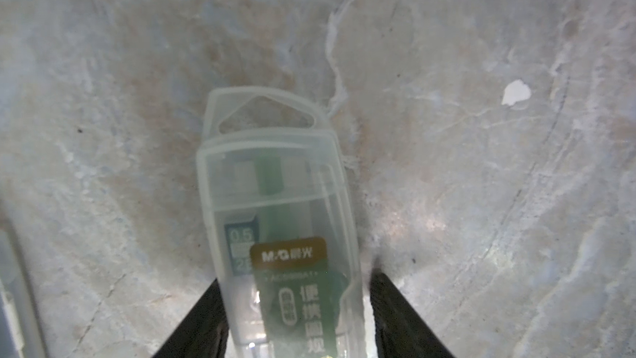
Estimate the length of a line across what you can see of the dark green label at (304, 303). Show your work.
True size ≈ 2.0 cm
Edge pixels: (260, 309), (330, 301)
Apparent size = √((330 − 260)² + (309 − 301)²) = 70 px
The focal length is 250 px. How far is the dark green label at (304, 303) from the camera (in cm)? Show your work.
Distance = focal length × true size / apparent size = 250 × 2.0 / 70 = 7.1 cm
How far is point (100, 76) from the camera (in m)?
0.076
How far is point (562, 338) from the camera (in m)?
0.101
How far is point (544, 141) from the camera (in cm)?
8.0
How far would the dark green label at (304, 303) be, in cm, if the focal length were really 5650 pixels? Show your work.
Distance = focal length × true size / apparent size = 5650 × 2.0 / 70 = 161.4 cm
